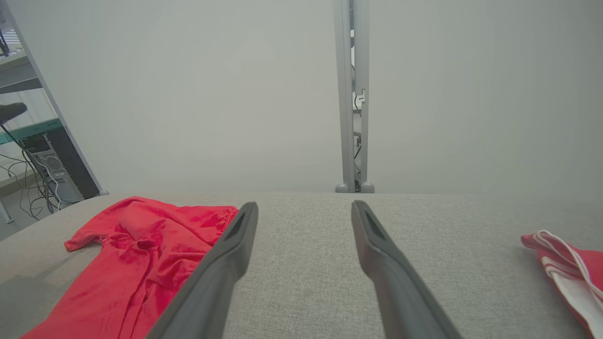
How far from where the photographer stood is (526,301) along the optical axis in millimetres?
182

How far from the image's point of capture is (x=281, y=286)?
0.225 metres

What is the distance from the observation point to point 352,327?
18.2cm

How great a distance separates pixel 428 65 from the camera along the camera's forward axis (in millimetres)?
514

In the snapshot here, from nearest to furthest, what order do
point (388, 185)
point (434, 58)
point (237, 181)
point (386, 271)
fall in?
1. point (386, 271)
2. point (434, 58)
3. point (388, 185)
4. point (237, 181)

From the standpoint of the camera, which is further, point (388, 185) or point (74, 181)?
point (74, 181)

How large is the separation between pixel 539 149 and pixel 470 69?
0.859ft

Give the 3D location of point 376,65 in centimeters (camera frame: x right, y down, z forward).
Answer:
(17.7, -29.0, 54.2)

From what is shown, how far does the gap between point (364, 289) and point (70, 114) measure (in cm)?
109.0

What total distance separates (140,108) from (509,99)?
0.993 metres

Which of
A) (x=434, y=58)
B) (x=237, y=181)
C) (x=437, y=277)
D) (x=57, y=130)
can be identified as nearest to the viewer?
(x=437, y=277)

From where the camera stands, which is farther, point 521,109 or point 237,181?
point 237,181

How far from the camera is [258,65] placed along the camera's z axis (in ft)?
1.941

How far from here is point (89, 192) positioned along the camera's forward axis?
4.632 ft

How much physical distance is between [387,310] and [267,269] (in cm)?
19.9

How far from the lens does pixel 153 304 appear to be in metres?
0.198

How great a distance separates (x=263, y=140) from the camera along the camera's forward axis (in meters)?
0.684

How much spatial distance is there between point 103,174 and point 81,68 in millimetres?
384

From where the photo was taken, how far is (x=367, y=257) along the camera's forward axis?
0.080m

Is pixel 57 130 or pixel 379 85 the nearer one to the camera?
pixel 379 85

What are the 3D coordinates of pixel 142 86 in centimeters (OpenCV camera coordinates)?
(-47.4, -30.4, 68.1)

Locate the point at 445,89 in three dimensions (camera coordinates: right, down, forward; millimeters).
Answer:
(334, -229, 528)

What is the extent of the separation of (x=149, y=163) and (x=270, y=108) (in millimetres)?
499
